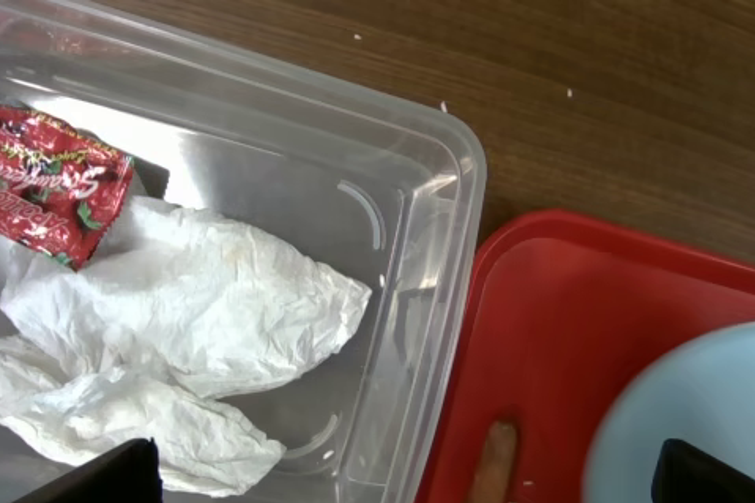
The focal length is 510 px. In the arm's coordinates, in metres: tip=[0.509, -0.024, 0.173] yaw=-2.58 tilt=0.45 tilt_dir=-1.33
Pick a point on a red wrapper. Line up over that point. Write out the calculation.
Red wrapper: at (22, 180)
Going straight down, the gripper lands at: (360, 338)
Gap right in the picture: about -0.153 m
Gap up in the picture: about 0.075 m
Picture right, in the arm's axes = (cos(yaw), sin(yaw)) = (cos(-2.58), sin(-2.58)) = (-0.846, -0.533)
Picture up, in the arm's axes = (-sin(yaw), cos(yaw)) = (0.533, -0.846)
Move = gap right * picture right + gap up * picture up = -0.153 * (-0.846, -0.533) + 0.075 * (0.533, -0.846) = (0.169, 0.018) m
Goal = tip + move = (0.509, -0.024) + (0.169, 0.018) = (0.678, -0.006) m
Length of the move = sqrt(0.169^2 + 0.018^2) = 0.170 m
Already lined up (within 0.02 m)? 0.170 >= 0.02, so no
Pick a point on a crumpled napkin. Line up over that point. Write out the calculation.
Crumpled napkin: at (175, 316)
Going straight down, the gripper lands at: (360, 338)
Gap right in the picture: about -0.083 m
Gap up in the picture: about 0.014 m
Picture right, in the arm's axes = (cos(yaw), sin(yaw)) = (cos(-2.58), sin(-2.58)) = (-0.846, -0.533)
Picture up, in the arm's axes = (-sin(yaw), cos(yaw)) = (0.533, -0.846)
Move = gap right * picture right + gap up * picture up = -0.083 * (-0.846, -0.533) + 0.014 * (0.533, -0.846) = (0.078, 0.032) m
Goal = tip + move = (0.509, -0.024) + (0.078, 0.032) = (0.587, 0.008) m
Length of the move = sqrt(0.078^2 + 0.032^2) = 0.084 m
Already lined up (within 0.02 m)? 0.084 >= 0.02, so no
